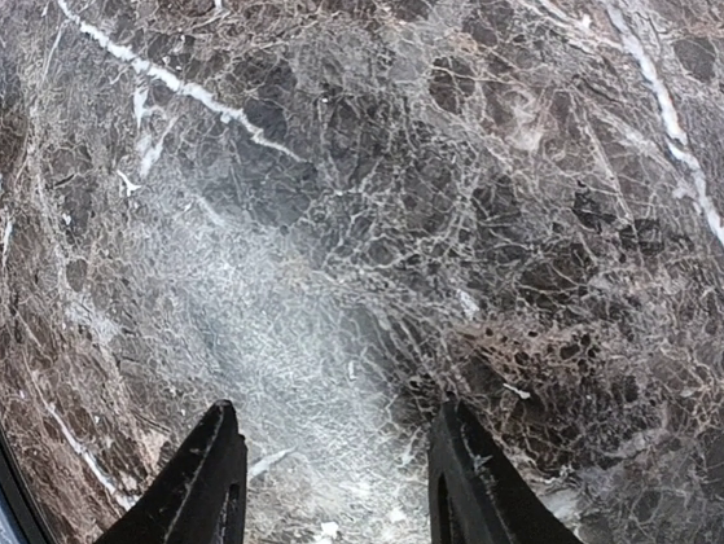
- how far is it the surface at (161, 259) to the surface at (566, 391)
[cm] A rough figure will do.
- 15 centimeters.
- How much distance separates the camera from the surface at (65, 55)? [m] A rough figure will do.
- 0.19 meters.
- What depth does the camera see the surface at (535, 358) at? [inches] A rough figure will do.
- 5 inches.
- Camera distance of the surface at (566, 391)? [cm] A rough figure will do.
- 11 centimeters.
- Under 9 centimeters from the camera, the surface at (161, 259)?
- No.
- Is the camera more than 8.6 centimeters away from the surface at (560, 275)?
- Yes.
